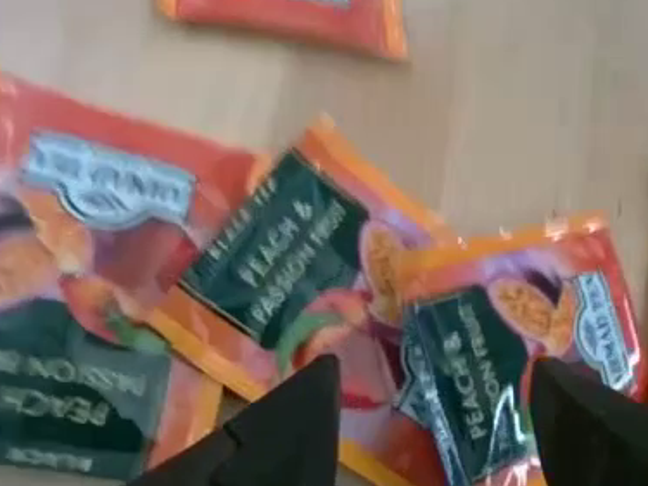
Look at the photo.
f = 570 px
If the image were rotated a full 360 degrees, which side would the orange-edged sachet at pixel column 2, row 369 be on, right or left?
left
Measuring x from the photo's centre, increasing to the left, is the orange-edged sachet at pixel column 2, row 369's horizontal error positive or negative?
positive
